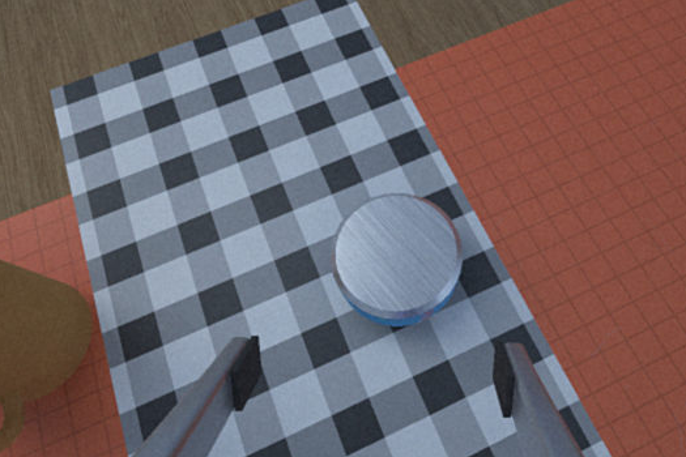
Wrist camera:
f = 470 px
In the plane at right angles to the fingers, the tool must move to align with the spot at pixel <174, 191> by 6.6 inches to the left and 0.4 inches up.
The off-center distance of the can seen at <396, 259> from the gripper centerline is 0.1 inches to the right.
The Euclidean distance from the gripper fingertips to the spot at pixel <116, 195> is 11.6 inches.
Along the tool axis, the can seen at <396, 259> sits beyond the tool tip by 5.4 inches.
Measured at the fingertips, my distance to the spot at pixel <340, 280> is 5.4 inches.
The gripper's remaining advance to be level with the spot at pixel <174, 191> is 8.1 inches.
